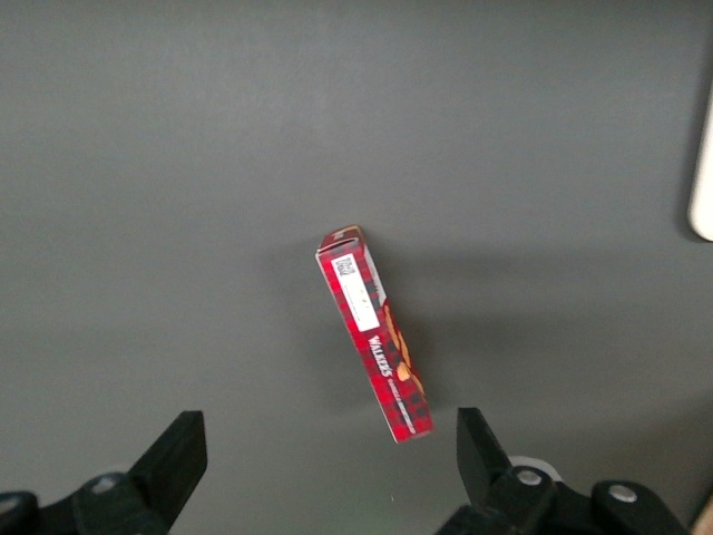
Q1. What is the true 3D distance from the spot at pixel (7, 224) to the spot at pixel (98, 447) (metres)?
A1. 0.306

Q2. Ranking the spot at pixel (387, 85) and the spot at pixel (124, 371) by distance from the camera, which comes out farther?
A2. spot at pixel (124, 371)

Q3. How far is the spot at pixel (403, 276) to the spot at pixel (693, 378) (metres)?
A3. 0.373

